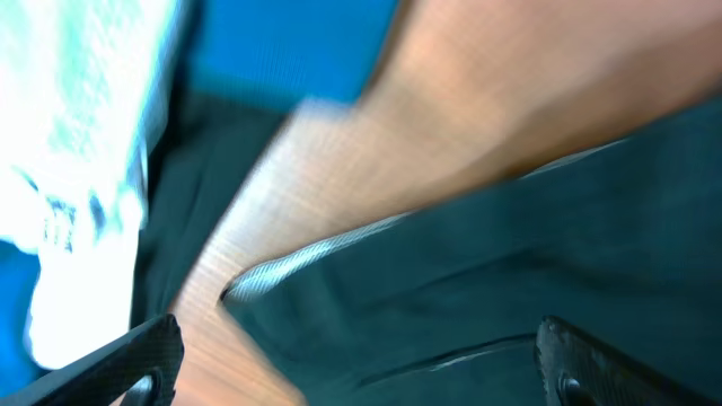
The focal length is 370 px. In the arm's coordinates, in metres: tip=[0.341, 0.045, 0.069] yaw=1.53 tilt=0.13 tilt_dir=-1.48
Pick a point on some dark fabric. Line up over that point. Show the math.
Dark fabric: at (582, 243)
Where the gripper would land: (384, 197)
Gap right in the picture ~ 0.089 m
Gap up in the picture ~ -0.014 m
Picture right, in the arm's axes = (cos(yaw), sin(yaw)) = (cos(1.53), sin(1.53)) = (0.041, 0.999)
Picture up, in the arm's axes = (-sin(yaw), cos(yaw)) = (-0.999, 0.041)
Move = gap right * picture right + gap up * picture up = 0.089 * (0.041, 0.999) + (-0.014) * (-0.999, 0.041) = (0.018, 0.088) m
Target = tip + move = (0.341, 0.045) + (0.018, 0.088) = (0.359, 0.133) m
Distance to move = sqrt(0.018**2 + 0.088**2) = 0.090 m
Lined up to begin with (within 0.02 m)? 0.090 >= 0.02, so no
